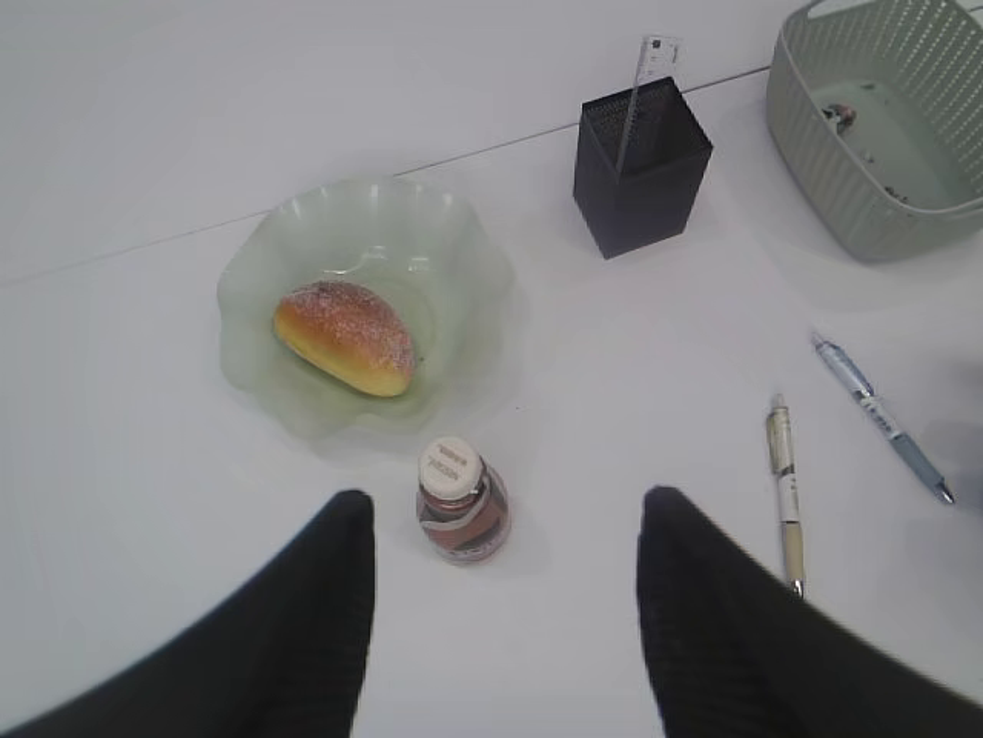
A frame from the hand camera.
Prompt: Should the oval golden-brown bread be moved right or left so that it lands in the horizontal middle of the photo?
Response: Right

Prompt: Please state whether the white cap near (449, 462) is down or up from the oval golden-brown bread in the image frame.
Response: Down

Prompt: Quick one: left or right to back the gripper off from the white cap near (449, 462)?
Response: Right

